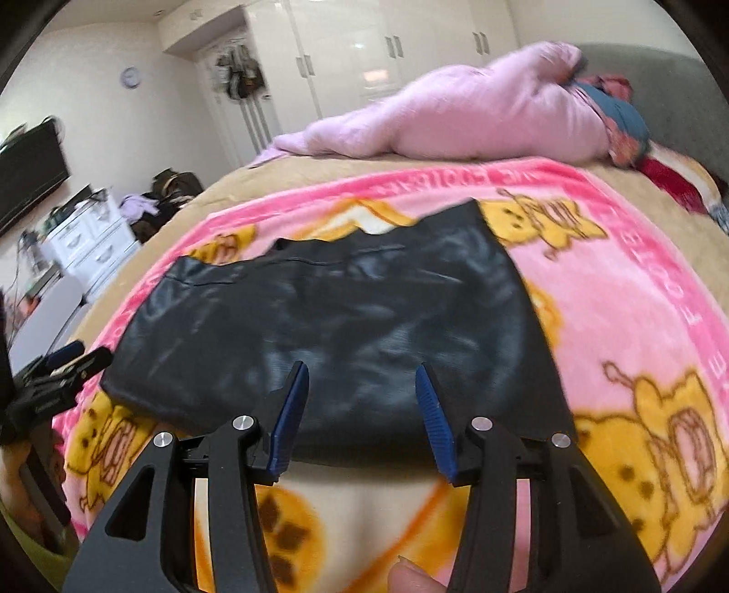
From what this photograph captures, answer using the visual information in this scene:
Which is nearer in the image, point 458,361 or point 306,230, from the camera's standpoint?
point 458,361

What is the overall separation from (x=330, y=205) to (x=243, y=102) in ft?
10.247

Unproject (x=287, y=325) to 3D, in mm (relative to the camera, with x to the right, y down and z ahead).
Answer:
(-67, 23, 245)

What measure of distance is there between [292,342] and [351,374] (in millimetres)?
69

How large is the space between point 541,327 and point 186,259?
0.447m

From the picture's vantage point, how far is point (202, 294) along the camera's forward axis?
1.045 feet

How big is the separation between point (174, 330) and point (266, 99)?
321.6cm

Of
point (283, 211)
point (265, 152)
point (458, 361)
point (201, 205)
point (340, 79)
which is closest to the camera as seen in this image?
point (458, 361)

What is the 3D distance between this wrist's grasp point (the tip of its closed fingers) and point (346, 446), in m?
0.065

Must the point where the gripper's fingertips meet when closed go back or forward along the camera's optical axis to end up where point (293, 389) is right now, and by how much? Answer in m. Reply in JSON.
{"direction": "back", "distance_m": 0.034}

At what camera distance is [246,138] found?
109.16 inches

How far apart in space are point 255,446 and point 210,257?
0.519 m

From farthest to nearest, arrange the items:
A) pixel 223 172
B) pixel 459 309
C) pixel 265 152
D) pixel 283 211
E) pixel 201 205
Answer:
pixel 223 172, pixel 265 152, pixel 201 205, pixel 283 211, pixel 459 309

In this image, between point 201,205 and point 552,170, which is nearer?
point 552,170

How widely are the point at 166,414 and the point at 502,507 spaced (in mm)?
272

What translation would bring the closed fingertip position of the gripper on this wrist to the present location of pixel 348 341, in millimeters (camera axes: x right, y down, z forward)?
(-11, -5, 83)

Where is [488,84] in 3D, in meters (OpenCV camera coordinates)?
(0.319, -0.544, 0.496)

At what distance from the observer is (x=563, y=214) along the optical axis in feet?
1.146

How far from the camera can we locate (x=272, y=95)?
1992mm

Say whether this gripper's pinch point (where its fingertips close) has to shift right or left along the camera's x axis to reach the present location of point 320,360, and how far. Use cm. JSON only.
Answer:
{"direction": "left", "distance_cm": 3.3}

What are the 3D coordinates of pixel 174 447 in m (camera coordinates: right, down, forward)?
(-0.053, 0.042, 0.058)

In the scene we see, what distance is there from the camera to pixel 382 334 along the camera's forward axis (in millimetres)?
204

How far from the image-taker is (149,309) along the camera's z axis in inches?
11.84

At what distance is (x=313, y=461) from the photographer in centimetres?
16.5

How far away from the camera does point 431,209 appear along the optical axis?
0.442 metres

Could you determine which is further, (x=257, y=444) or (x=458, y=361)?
(x=458, y=361)

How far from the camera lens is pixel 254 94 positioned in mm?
2354
